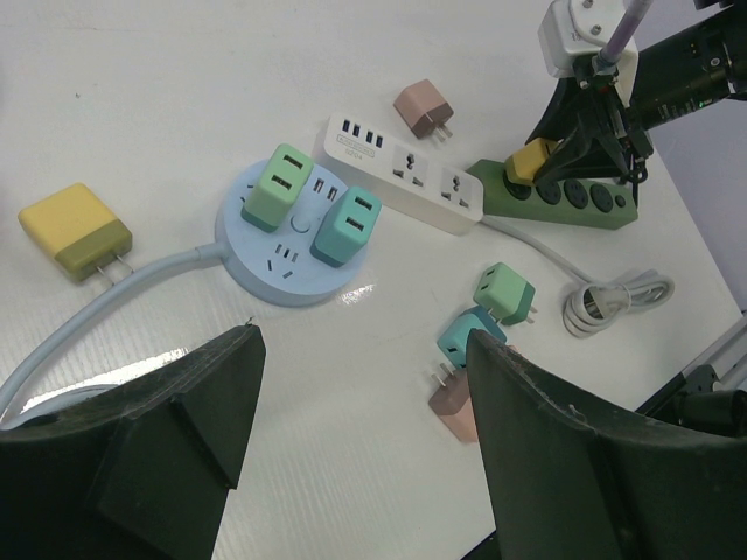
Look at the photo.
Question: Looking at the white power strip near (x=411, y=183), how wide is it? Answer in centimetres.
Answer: around 5.4 centimetres

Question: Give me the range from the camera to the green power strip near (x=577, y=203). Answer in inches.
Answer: around 19.3 inches

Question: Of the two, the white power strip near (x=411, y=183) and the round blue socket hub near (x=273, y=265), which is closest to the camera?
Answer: the round blue socket hub

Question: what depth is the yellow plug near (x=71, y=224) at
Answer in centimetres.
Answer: around 25.6 centimetres

